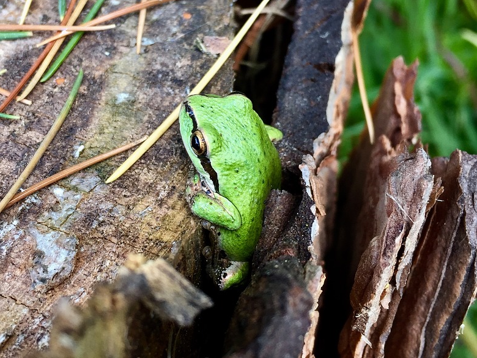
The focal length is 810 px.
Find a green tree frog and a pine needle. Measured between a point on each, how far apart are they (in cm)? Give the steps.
Green tree frog: at (230, 177), depth ≈ 14.1 cm
Pine needle: at (21, 176), depth ≈ 12.5 cm
Offset in the image plane ≈ 3.3 cm
Depth offset = 14.1 - 12.5 = 1.6 cm
Straight-line distance = √(offset in the image plane² + depth offset²) = √(3.3² + 1.6²) = 3.7 cm
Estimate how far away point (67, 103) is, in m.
0.132
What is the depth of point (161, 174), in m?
0.127
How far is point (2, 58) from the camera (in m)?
0.139
